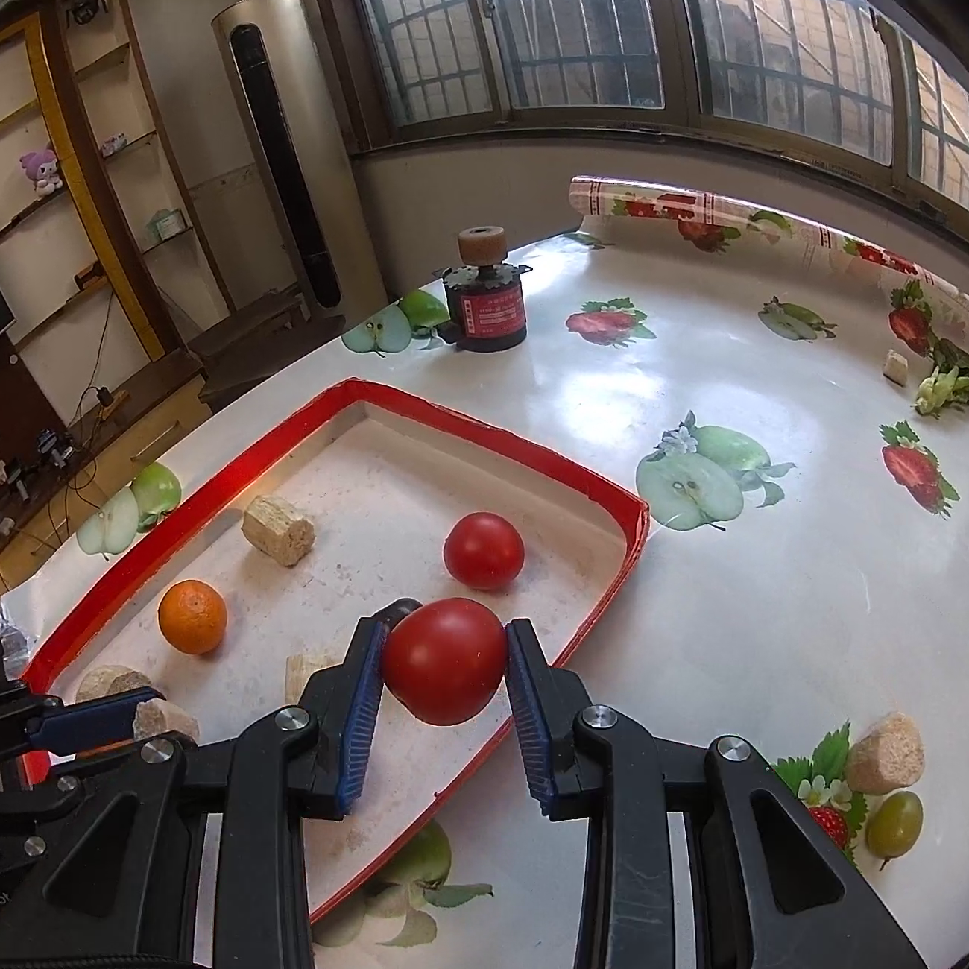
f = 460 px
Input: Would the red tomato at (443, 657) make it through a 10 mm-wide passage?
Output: No.
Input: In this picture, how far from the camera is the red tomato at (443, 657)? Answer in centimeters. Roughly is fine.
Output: Around 10 cm.
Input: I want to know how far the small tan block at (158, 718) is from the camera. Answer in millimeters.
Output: The small tan block at (158, 718) sits about 126 mm away.
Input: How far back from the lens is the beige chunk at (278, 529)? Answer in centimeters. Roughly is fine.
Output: Looks like 21 cm.
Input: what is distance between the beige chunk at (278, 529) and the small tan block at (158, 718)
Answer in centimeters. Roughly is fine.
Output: 11 cm or so.
